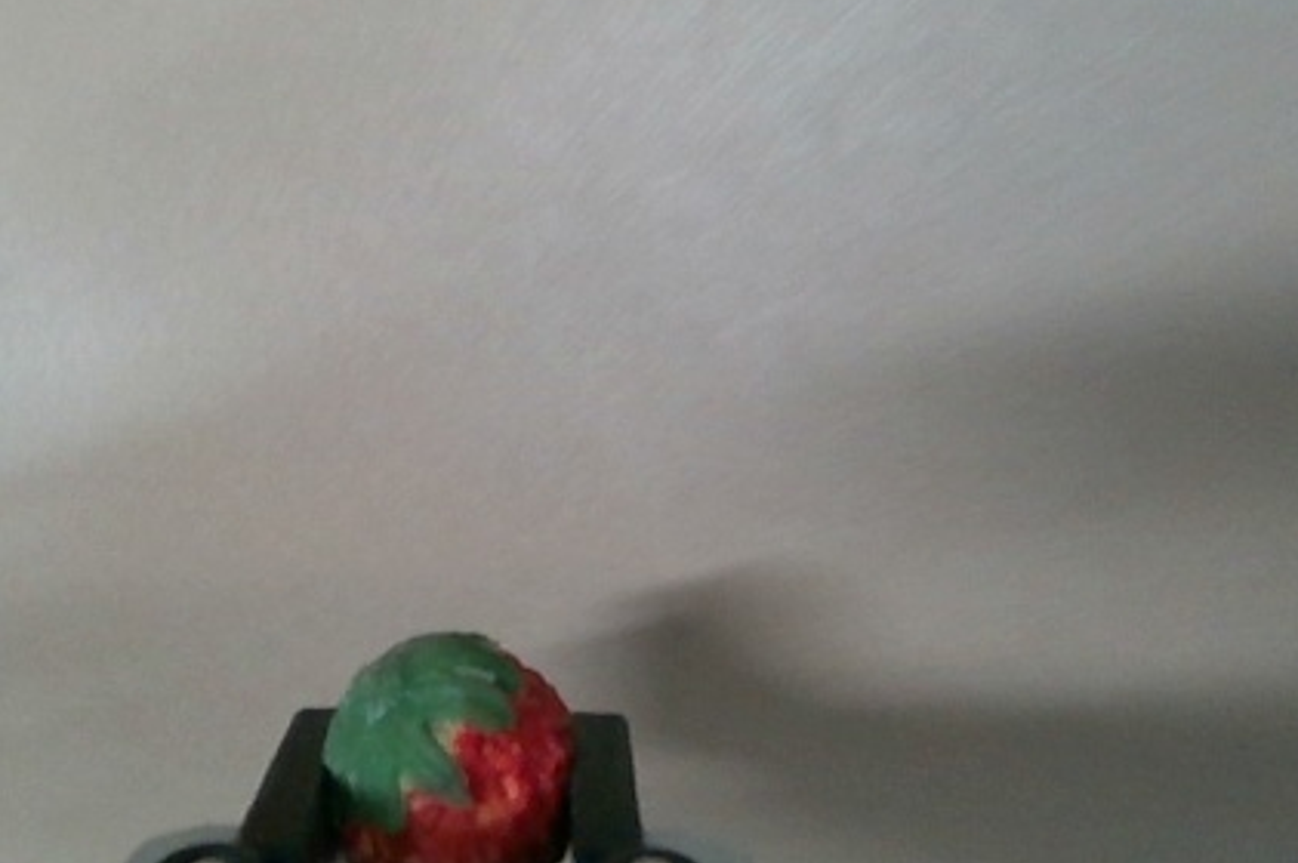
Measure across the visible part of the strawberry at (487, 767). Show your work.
Real size ≈ 2.7 cm
Endpoints: (339, 801), (571, 749)
Apparent size = sqrt((571 - 339)^2 + (801 - 749)^2) = 238 px
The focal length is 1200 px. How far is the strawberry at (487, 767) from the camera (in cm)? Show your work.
Depth = focal length * real size / apparent size = 1200 * 2.7 / 238 = 13.6 cm
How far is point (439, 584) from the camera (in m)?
0.209
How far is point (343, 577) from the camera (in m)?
0.217
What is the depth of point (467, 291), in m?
0.199
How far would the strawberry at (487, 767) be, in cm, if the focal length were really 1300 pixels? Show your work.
Depth = focal length * real size / apparent size = 1300 * 2.7 / 238 = 14.7 cm
